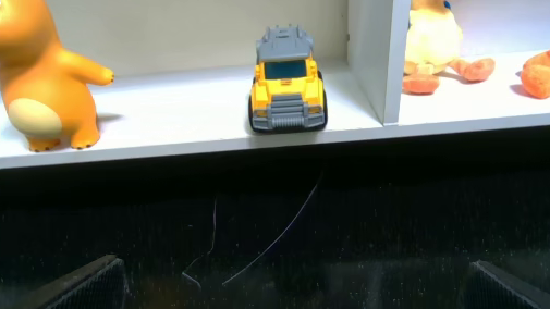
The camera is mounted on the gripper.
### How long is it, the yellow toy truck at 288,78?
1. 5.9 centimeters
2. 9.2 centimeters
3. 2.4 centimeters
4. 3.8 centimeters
2. 9.2 centimeters

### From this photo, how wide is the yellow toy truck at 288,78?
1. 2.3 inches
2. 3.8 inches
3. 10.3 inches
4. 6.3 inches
1. 2.3 inches

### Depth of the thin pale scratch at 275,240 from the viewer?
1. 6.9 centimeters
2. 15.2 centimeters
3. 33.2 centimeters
3. 33.2 centimeters

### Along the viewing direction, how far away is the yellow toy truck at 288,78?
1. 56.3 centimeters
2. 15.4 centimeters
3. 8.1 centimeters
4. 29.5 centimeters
4. 29.5 centimeters

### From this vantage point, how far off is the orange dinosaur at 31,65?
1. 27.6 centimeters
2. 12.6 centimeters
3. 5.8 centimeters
1. 27.6 centimeters

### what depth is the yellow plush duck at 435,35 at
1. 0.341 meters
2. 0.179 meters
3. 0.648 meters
1. 0.341 meters

